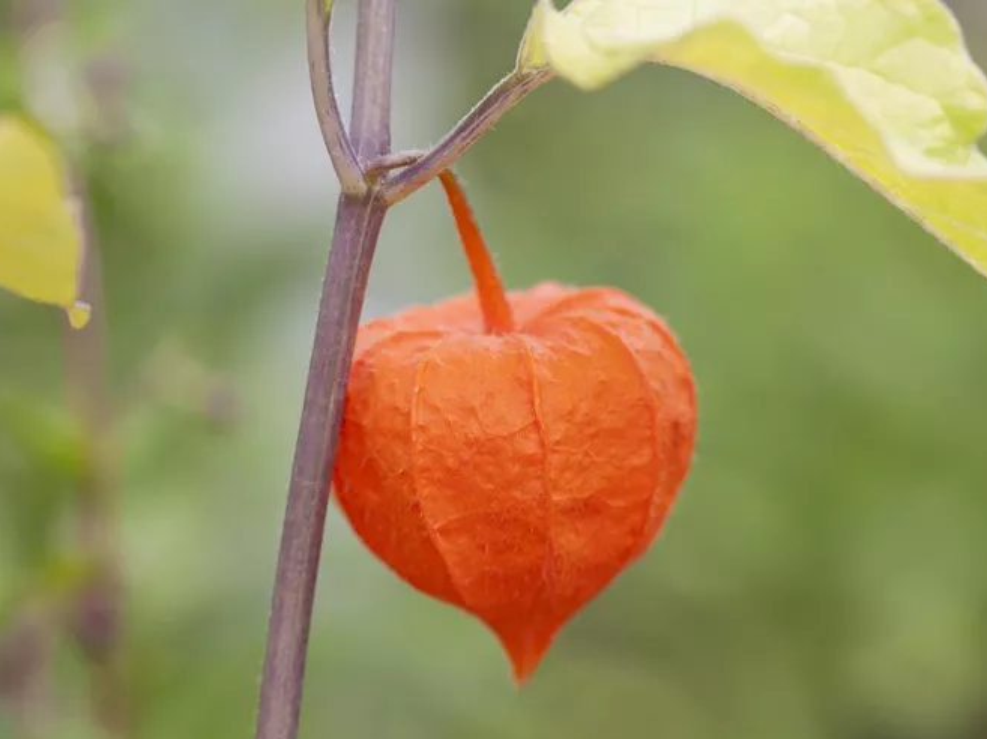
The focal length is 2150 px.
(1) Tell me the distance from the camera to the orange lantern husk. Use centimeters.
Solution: Its depth is about 26.1 cm.
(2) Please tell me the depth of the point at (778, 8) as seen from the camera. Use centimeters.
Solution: 22.8 cm.
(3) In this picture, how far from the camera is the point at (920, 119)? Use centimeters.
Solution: The depth is 22.6 cm.
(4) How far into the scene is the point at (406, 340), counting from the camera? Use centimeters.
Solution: About 27.4 cm.
